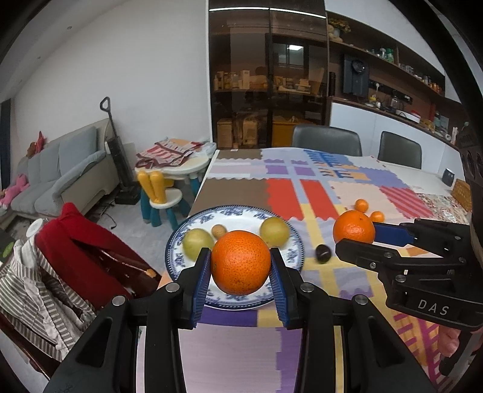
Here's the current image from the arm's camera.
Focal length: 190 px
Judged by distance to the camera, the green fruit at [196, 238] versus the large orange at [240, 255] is farther.
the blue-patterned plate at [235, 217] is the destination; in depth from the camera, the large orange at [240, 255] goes farther
